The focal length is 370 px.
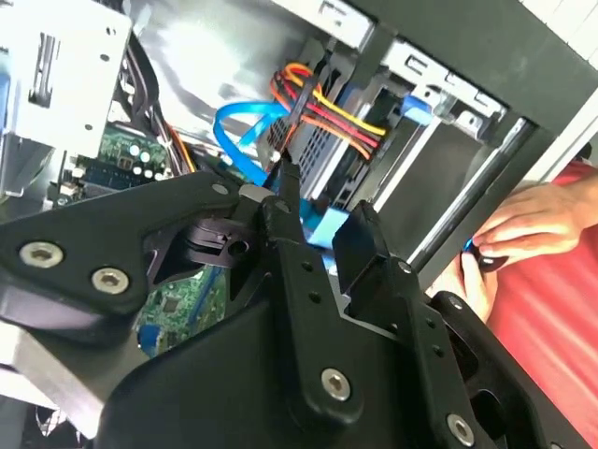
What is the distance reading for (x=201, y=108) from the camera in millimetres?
323

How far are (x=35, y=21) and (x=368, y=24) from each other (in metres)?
0.126

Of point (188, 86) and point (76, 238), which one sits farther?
point (188, 86)

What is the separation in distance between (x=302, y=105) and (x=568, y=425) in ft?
0.525

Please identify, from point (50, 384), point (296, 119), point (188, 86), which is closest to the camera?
point (50, 384)

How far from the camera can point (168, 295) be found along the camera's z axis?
414mm

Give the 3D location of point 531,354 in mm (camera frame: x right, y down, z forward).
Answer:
(408, 230, 639)

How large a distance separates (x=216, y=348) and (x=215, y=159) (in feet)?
0.803

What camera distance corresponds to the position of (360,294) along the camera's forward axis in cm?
12.1

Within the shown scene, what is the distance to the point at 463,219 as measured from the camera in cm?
22.8

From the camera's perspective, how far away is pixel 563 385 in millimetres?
583

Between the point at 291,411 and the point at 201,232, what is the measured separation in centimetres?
5.6

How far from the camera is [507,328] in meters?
0.689

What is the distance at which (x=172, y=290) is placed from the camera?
0.412 meters

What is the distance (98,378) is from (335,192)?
0.572 feet

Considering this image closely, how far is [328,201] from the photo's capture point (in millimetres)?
222

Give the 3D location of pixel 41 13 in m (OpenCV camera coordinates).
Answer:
(-0.091, -0.074, 0.130)

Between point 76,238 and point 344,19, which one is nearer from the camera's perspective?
point 76,238

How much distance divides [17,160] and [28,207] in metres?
0.171

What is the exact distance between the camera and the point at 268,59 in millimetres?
312

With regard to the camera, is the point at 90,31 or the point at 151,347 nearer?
the point at 90,31

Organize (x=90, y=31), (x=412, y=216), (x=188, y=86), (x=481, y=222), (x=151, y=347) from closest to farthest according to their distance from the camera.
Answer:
(x=90, y=31) < (x=481, y=222) < (x=412, y=216) < (x=188, y=86) < (x=151, y=347)

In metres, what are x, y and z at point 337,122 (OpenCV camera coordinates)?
(0.021, -0.052, 0.191)
